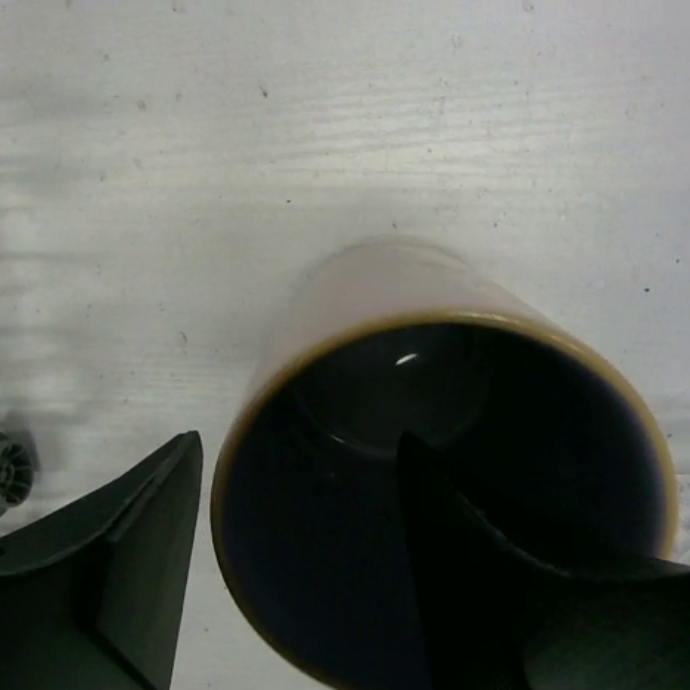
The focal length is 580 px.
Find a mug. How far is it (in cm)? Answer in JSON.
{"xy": [395, 342], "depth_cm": 20.9}
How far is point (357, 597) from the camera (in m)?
0.142
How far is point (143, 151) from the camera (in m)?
0.206
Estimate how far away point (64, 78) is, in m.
0.202
